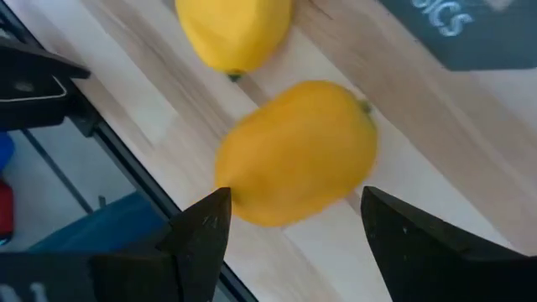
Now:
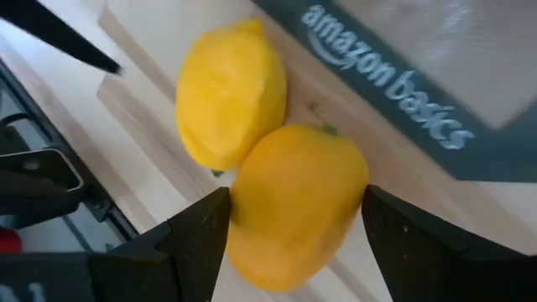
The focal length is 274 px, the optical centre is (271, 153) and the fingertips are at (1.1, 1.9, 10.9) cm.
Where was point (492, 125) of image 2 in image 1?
[493, 6]
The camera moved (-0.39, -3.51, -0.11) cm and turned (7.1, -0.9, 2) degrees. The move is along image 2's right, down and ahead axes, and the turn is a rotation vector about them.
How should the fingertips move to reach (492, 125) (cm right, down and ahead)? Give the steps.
Same point in image 1: (493, 6)
Lens distortion: small
Without the rotation = (493, 6) rotated by (-7.1, 0.9, -2) degrees = (483, 39)
Disparity in y = 39 − 125 = -86 px
Pixels from centre = 39 − 153 = -114 px
Depth = (focal length × move down − pixels from centre × move ahead) / disparity = (274 × (-3.51) − (-114) × (-0.11)) / (-86) = (-961.74 − 12.54) / (-86) = -974.28 / (-86) = 11.3 cm
Right of the camera ≈ 9.3 cm
Down from the camera ≈ -1.2 cm
Offset = (right, down, depth) − fingertips = (9.3, -1.2, 11.3) − (1.1, 1.9, 10.9) = (8.2, -3.1, 0.4) cm
Between the fingers? no
